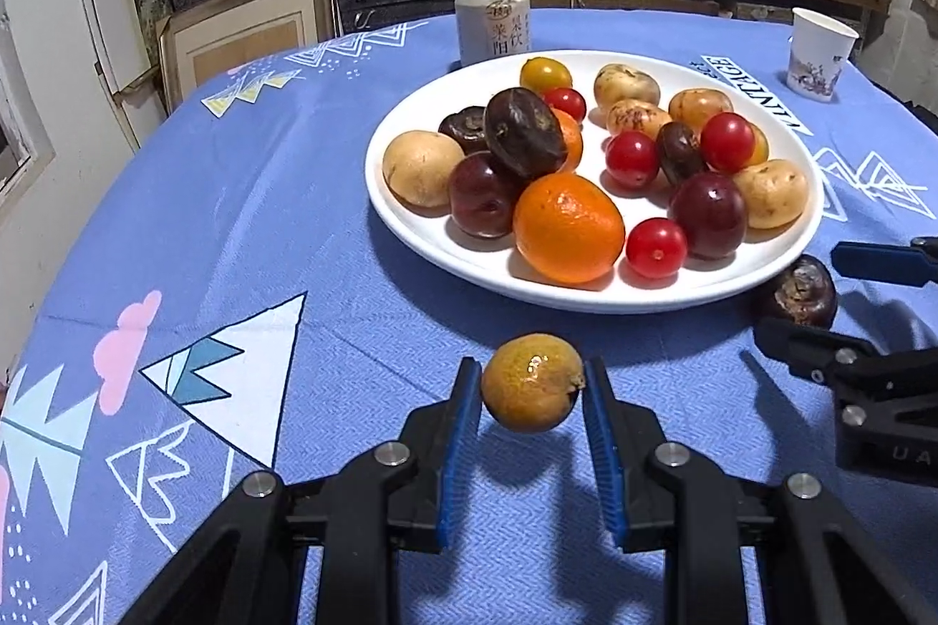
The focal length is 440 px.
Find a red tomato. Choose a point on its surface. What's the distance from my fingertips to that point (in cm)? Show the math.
Where the fingertips would meet: at (529, 378), depth ~ 13.1 cm
Red tomato: at (657, 242), depth ~ 17.5 cm
Forward = object depth - fingertip depth = 17.5 - 13.1 = 4.4 cm
Right of the fingertips ~ 5.3 cm
Down from the fingertips ~ -4.4 cm
Distance = sqrt(forward**2 + right**2 + down**2) = sqrt(4.4**2 + 5.3**2 + (-4.4)**2) = 8.2 cm
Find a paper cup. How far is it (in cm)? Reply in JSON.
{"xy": [820, 41], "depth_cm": 31.4}
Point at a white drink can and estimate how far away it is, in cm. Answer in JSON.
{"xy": [490, 6], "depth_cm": 31.3}
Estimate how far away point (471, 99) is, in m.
0.30
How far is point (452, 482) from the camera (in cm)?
7.4
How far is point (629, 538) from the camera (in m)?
0.06
